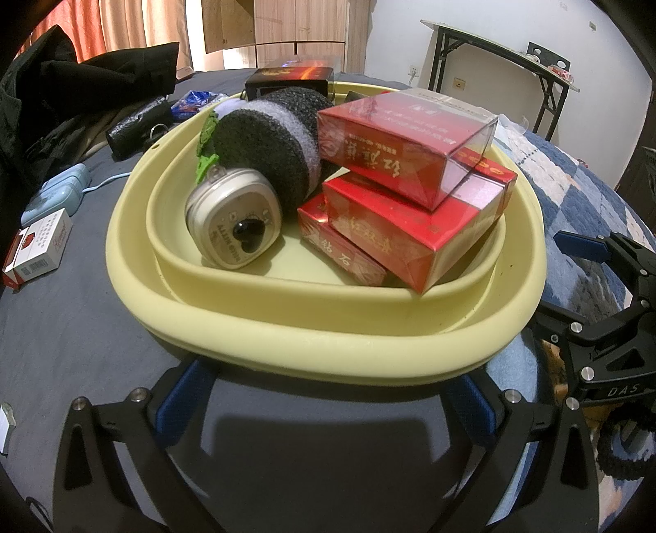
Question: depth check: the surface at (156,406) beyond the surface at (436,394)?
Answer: No.

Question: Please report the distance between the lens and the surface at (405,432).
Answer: The surface at (405,432) lies at roughly 9.2 centimetres from the camera.

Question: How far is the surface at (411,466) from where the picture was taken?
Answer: Looking through the camera, the surface at (411,466) is about 8.2 centimetres away.

